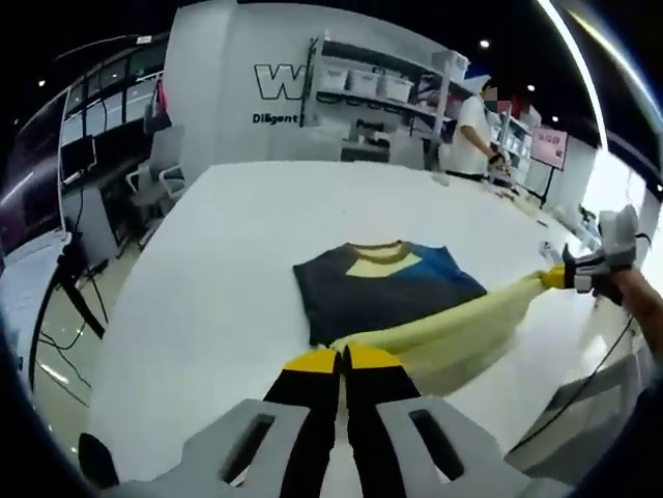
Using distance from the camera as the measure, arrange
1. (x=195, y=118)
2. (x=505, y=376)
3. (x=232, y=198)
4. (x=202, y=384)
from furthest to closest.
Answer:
1. (x=195, y=118)
2. (x=232, y=198)
3. (x=505, y=376)
4. (x=202, y=384)

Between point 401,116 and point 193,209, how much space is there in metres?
3.064

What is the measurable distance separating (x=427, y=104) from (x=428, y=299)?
9.811 feet

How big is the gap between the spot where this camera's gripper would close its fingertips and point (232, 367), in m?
0.165

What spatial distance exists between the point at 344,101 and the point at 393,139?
89.5cm

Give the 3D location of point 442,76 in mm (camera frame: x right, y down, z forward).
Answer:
(1282, -2075, 1804)

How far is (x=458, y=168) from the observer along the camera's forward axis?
4.681ft

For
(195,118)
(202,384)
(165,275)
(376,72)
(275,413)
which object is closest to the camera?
(275,413)

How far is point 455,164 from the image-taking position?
1.443m

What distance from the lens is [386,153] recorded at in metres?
2.179

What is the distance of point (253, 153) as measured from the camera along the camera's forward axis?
7.683ft

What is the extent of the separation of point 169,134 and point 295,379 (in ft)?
7.339

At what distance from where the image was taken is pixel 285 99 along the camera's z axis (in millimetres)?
2110

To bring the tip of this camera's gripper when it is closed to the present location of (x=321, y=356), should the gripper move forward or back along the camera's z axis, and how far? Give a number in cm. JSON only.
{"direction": "back", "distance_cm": 2.9}

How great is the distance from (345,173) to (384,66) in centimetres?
250.4

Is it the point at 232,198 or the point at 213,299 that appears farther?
the point at 232,198

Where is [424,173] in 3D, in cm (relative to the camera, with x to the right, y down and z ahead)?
(51.7, -44.0, 117.3)

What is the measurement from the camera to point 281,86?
2.003m

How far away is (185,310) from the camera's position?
25.3 cm

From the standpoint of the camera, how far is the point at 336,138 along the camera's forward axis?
1234 millimetres

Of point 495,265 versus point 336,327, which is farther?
point 495,265

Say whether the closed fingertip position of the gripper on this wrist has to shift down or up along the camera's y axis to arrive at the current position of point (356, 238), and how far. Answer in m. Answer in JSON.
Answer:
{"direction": "up", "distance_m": 0.073}

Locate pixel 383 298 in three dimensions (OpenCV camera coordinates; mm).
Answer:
(71, 74, 320)

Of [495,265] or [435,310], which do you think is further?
[495,265]

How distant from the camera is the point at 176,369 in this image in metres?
0.179

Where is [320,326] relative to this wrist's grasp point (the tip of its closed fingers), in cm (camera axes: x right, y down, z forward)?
(-1.7, 4.4, 13.3)

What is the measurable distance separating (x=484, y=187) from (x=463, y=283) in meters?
1.309
